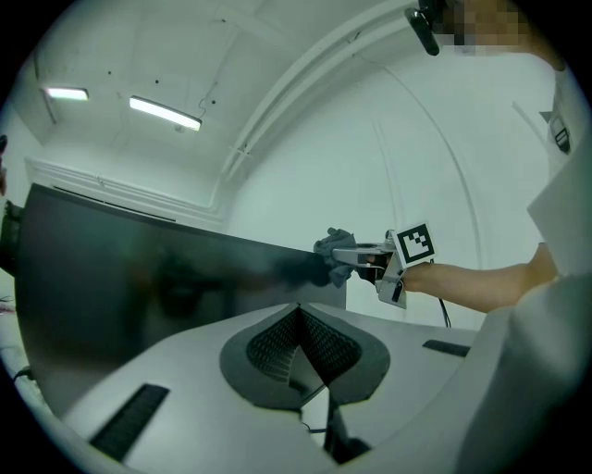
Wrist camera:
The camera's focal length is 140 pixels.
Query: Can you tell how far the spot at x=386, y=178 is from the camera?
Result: Approximately 60.1 cm
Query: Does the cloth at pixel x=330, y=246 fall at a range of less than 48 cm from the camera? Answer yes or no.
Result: Yes
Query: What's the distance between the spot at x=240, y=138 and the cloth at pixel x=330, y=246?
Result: Approximately 222.0 cm
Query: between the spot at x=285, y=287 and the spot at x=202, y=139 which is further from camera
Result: The spot at x=202, y=139
